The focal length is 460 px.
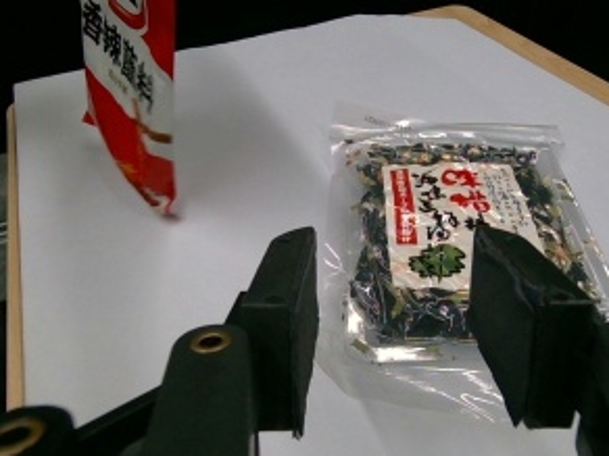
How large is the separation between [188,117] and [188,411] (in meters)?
0.401

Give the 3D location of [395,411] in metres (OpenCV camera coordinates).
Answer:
(0.046, 0.093, 0.225)

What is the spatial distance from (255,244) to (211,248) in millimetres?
29

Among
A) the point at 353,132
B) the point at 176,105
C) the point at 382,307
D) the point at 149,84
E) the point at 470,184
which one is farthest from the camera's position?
the point at 176,105

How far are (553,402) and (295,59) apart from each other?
48.4cm

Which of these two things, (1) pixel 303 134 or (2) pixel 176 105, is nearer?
(1) pixel 303 134

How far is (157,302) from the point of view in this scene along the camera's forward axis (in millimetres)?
287

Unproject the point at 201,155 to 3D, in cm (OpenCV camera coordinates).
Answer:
(-8.4, -6.1, 38.9)

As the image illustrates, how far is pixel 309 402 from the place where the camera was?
9.18 inches

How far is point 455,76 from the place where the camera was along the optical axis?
0.459 m

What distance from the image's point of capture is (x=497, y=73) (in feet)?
1.500

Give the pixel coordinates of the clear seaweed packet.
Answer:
(455, 236)

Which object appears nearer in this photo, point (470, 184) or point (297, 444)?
point (297, 444)

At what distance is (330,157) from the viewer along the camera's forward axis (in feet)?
1.234

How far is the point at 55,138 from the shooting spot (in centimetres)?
42.0

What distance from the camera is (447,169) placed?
0.331 m

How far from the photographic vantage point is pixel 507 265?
79 millimetres

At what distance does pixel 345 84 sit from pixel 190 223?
0.740 feet
